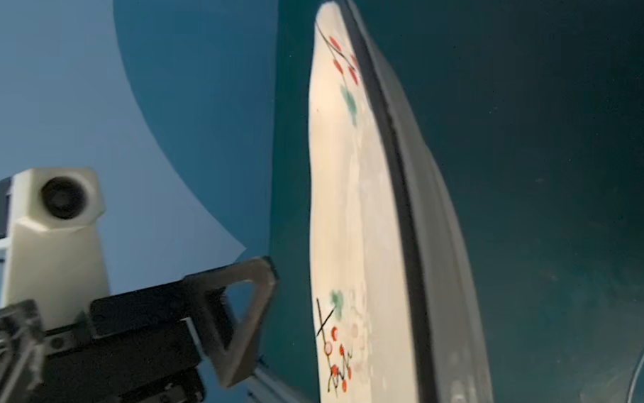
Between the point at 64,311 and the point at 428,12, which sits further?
the point at 428,12

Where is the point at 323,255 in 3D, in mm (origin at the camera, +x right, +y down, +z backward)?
(3, 18, -178)

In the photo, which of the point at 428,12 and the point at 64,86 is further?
the point at 64,86

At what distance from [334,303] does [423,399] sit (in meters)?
0.09

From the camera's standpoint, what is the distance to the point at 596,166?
26.6 cm

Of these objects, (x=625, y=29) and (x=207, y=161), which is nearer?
(x=625, y=29)

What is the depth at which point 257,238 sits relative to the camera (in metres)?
0.79

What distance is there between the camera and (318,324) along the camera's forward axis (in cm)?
18.8

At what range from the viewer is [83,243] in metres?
0.29

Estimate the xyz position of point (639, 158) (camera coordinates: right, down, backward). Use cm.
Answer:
(18.4, -2.3, -24.1)

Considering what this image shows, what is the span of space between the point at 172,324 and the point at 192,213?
471 millimetres

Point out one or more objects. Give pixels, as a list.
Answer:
- plate (356,240)

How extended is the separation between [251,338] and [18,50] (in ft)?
1.81

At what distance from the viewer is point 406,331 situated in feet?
0.28

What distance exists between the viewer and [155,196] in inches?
29.18

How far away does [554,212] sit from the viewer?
296 millimetres

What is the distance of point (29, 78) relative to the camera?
68.2 cm

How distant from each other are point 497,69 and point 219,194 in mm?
514
